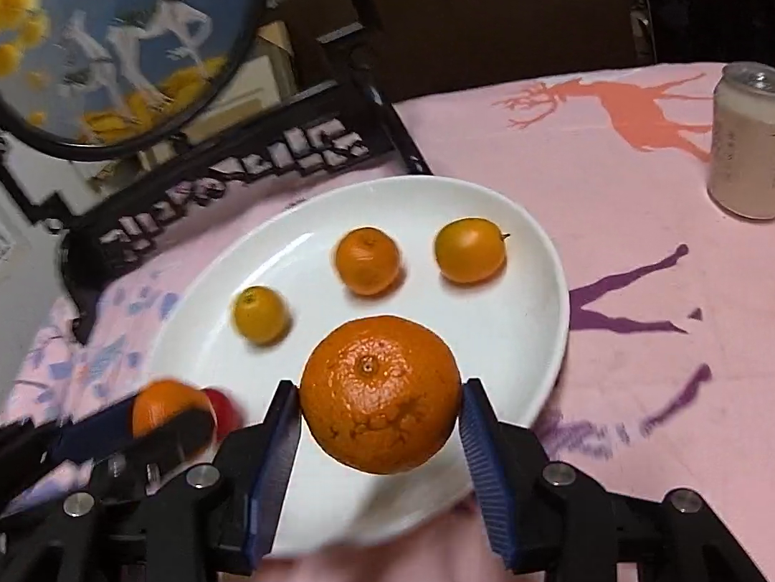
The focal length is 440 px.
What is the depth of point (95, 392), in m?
0.309
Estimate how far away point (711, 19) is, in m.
0.601
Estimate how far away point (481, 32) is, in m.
0.874
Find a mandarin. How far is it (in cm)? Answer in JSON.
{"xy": [379, 382], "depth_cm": 10.6}
